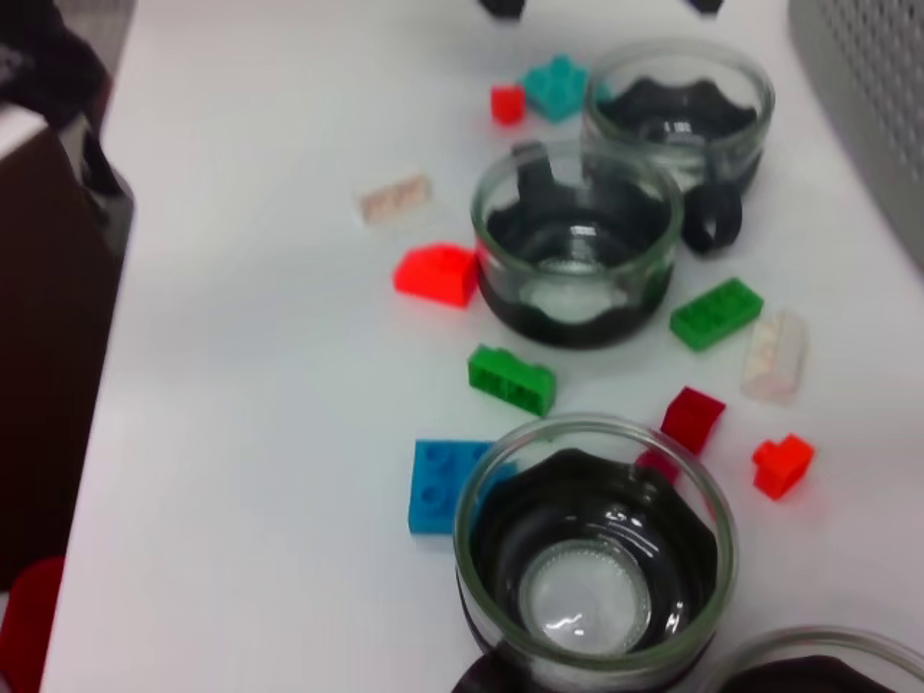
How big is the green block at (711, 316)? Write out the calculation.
Physical span ≈ 3.5 cm
Edge pixels: (678, 336), (753, 292)
Apparent span = √((753 - 678)² + (336 - 292)²) = 87 px
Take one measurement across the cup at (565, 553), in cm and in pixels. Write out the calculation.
Physical span ≈ 7.5 cm
Edge pixels: (455, 553), (735, 553)
Apparent span = 735 - 455 = 280 px
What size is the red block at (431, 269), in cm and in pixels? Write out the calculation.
Physical span ≈ 3.1 cm
Edge pixels: (401, 261), (474, 281)
Apparent span = √((474 - 401)² + (281 - 261)²) = 76 px
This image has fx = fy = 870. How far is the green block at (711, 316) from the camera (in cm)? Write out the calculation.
Distance from the camera = focal length · physical span / apparent span = 870 · 3.5 / 87 = 35.0 cm
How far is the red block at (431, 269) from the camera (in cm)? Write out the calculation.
Distance from the camera = focal length · physical span / apparent span = 870 · 3.1 / 76 = 35.5 cm
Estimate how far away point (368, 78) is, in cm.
46.0
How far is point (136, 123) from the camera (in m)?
0.450
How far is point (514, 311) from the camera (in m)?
0.321
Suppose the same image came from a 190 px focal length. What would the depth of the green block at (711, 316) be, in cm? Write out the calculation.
Distance from the camera = focal length · physical span / apparent span = 190 · 3.5 / 87 = 7.6 cm
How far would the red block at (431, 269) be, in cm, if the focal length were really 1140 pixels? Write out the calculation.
Distance from the camera = focal length · physical span / apparent span = 1140 · 3.1 / 76 = 46.5 cm
